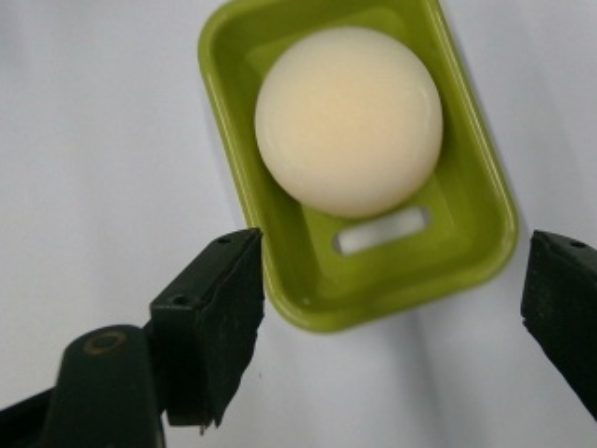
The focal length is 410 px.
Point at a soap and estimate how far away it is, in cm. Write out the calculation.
Location: (349, 118)
Edge pixels: (282, 55), (417, 189)
Size in the image = sqrt((417 - 282)^2 + (189 - 55)^2) = 190 px
Real size ≈ 6.6 cm
Distance = focal length * real size / size in the image = 410 * 6.6 / 190 = 14.2 cm
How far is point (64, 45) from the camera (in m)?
0.194
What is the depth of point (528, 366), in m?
0.170
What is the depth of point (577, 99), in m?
0.180
